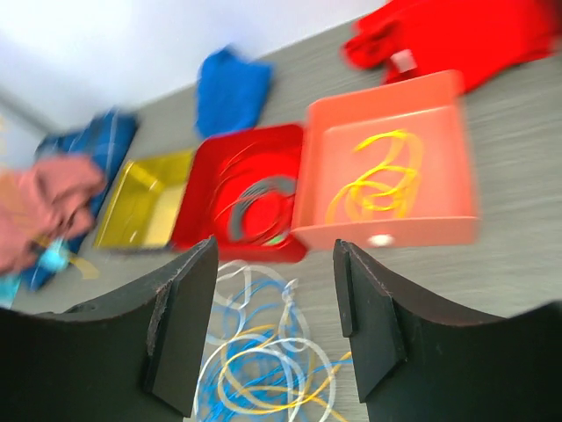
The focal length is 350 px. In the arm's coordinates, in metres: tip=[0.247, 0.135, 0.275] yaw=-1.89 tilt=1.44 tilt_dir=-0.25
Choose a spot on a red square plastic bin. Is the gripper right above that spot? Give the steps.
Red square plastic bin: pixel (422, 105)
Spot straight below the gripper: (396, 348)
Gap right in the image ≈ 0.087 m
Gap up in the image ≈ 0.291 m
Image right, in the arm's axes = (cos(yaw), sin(yaw)) = (cos(-1.89), sin(-1.89)) = (-0.314, -0.949)
Image up, in the arm's axes = (-sin(yaw), cos(yaw)) = (0.949, -0.314)
Move = gap right × image right + gap up × image up = 0.087 × (-0.314, -0.949) + 0.291 × (0.949, -0.314) = (0.249, -0.174) m
New position = tip + move = (0.247, 0.135) + (0.249, -0.174) = (0.496, -0.039) m
Length of the move = √(0.249² + (-0.174)²) = 0.304 m
Lined up (within 0.02 m)? 0.304 ≥ 0.02, so no
